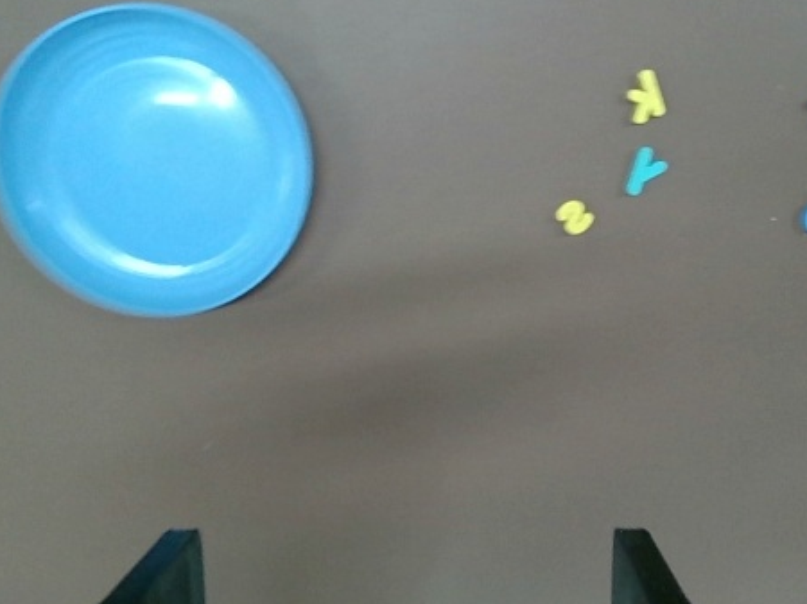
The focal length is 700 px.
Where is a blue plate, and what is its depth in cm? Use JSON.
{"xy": [151, 153], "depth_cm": 45.9}
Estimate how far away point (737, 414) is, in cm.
55.7
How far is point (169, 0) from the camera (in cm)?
44.4
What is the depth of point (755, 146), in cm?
50.8
